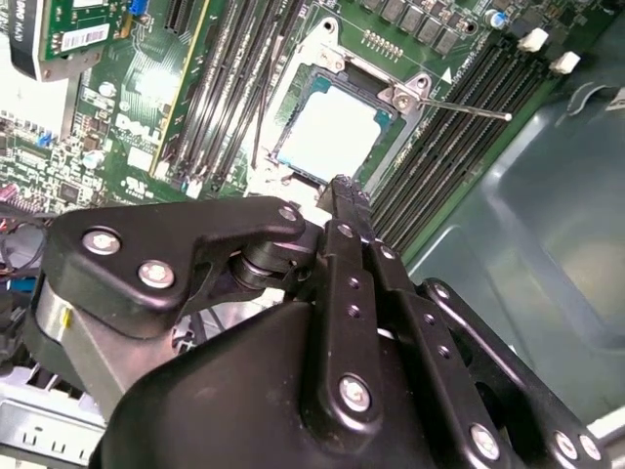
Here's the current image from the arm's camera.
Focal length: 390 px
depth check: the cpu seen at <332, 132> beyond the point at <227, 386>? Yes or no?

yes

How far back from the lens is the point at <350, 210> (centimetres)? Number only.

14.2

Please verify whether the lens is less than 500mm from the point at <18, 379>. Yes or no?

yes

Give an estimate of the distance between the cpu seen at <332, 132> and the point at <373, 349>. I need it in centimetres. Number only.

15.6

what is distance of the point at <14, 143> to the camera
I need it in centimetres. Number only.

23.0

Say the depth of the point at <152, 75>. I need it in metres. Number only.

0.206

